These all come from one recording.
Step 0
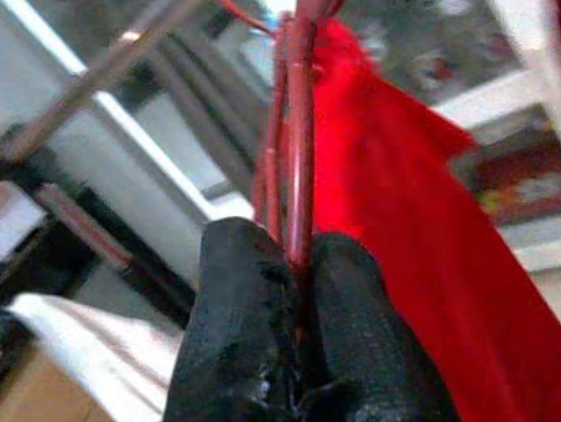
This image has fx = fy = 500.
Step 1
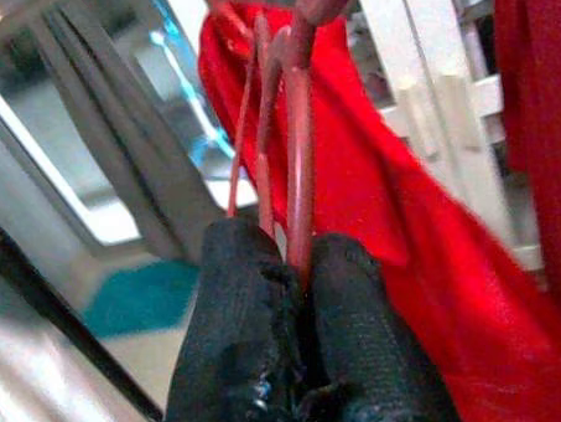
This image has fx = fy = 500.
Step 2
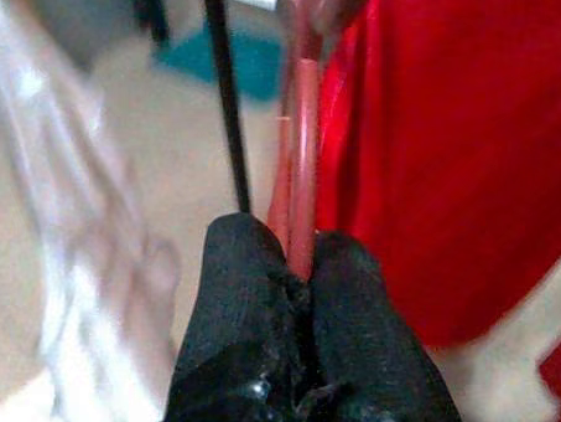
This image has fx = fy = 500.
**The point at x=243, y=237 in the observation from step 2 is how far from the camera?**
3.1 in

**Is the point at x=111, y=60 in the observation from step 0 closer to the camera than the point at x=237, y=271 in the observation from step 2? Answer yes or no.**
No

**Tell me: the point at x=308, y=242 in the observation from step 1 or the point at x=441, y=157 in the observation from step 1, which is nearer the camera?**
The point at x=308, y=242 in the observation from step 1

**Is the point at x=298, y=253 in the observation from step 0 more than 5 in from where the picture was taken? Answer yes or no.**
No

